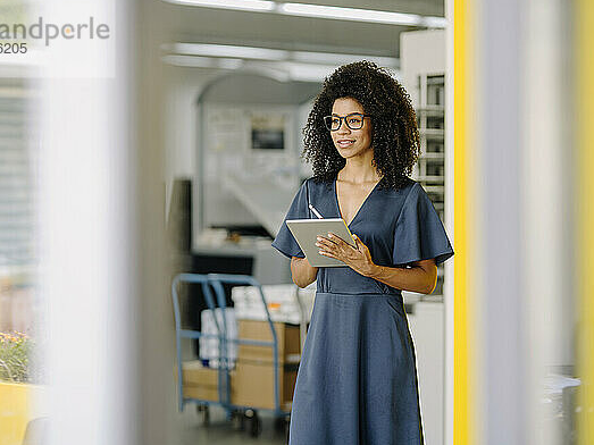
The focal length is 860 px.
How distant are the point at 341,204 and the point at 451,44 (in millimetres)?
1004

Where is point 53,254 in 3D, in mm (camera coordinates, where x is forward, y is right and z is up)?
(2508, -708, -94)

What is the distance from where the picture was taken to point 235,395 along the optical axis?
3387 mm

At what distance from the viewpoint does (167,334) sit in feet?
8.60

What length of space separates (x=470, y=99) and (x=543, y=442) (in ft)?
4.24

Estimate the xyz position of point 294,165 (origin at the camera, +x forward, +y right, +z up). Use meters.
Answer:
(3.68, -0.01, 0.24)

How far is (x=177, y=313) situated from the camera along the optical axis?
9.08 feet

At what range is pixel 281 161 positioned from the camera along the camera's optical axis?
365 cm

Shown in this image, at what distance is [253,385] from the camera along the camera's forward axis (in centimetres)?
350

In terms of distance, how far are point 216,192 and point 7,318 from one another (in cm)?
111

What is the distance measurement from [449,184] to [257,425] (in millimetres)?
1219

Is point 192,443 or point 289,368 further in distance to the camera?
point 289,368

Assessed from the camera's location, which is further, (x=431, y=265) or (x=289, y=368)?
(x=289, y=368)

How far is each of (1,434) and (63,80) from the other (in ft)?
3.44

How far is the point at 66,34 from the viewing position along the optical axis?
250 centimetres

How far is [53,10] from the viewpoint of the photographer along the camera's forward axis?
2.48 metres

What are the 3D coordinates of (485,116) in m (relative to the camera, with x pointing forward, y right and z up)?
(3.14, 0.68, 0.39)

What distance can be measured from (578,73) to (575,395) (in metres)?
1.22

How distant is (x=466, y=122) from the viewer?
3.16m

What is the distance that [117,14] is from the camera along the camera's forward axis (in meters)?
2.53
